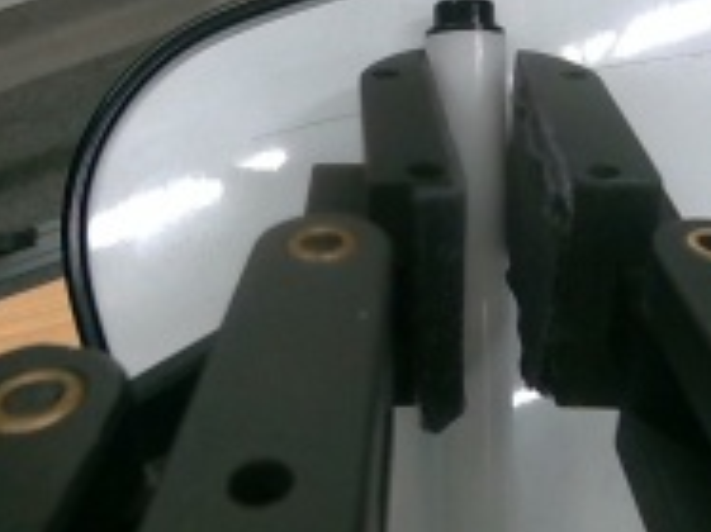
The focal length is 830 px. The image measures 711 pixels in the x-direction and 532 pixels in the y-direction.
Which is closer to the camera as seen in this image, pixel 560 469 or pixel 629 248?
pixel 629 248

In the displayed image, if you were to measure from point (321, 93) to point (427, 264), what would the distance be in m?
0.037

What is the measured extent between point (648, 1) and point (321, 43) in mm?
46

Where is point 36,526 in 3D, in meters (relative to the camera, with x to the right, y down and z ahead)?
(-0.021, 0.017, 0.057)

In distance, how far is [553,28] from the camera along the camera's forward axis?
11.0 centimetres

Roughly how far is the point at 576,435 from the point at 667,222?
0.036m

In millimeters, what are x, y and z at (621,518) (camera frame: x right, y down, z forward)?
(35, 33, 107)

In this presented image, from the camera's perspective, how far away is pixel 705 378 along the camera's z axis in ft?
0.216

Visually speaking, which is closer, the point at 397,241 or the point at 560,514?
the point at 397,241

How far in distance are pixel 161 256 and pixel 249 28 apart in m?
0.032

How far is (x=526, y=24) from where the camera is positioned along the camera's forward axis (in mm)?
110

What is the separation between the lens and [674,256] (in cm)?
7.5

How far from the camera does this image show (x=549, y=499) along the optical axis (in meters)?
0.106

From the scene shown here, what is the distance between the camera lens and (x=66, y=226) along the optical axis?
110mm

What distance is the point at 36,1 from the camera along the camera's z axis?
1.572 metres

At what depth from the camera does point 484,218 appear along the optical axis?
103 millimetres

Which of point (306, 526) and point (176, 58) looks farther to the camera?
point (176, 58)

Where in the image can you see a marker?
(469, 317)
